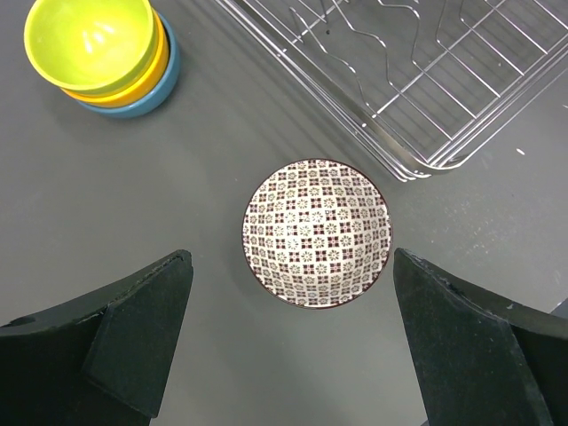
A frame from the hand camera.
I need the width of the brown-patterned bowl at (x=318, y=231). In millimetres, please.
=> 113 millimetres
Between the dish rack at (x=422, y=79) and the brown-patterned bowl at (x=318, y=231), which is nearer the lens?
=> the brown-patterned bowl
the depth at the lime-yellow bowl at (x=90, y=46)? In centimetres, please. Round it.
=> 32 centimetres
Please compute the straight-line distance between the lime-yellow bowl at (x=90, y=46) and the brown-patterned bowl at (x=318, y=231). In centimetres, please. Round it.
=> 27 centimetres
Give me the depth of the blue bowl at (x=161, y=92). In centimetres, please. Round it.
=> 33 centimetres
